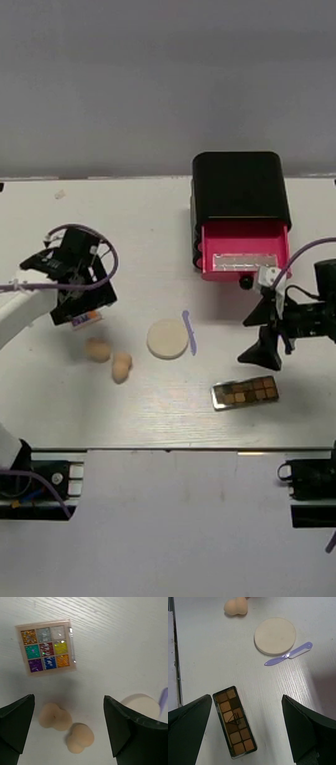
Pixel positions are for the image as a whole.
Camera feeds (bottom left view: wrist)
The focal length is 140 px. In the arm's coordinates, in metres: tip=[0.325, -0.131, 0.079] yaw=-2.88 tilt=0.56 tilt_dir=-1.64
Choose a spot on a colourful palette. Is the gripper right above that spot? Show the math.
Colourful palette: at (47, 647)
Going straight down, the gripper lands at: (61, 678)
Offset right in the picture: about -0.019 m
Offset up in the picture: about 0.046 m
Picture right, in the arm's axes = (cos(yaw), sin(yaw)) = (cos(-2.88), sin(-2.88)) = (-0.966, -0.259)
Picture up, in the arm's axes = (-sin(yaw), cos(yaw)) = (0.259, -0.966)
Move = offset right * picture right + offset up * picture up = -0.019 * (-0.966, -0.259) + 0.046 * (0.259, -0.966) = (0.030, -0.040) m
New position = tip + move = (0.325, -0.131) + (0.030, -0.040) = (0.355, -0.171) m
Distance to move = sqrt(0.030^2 + (-0.040)^2) = 0.050 m
Lined up (within 0.02 m)? 0.050 >= 0.02, so no
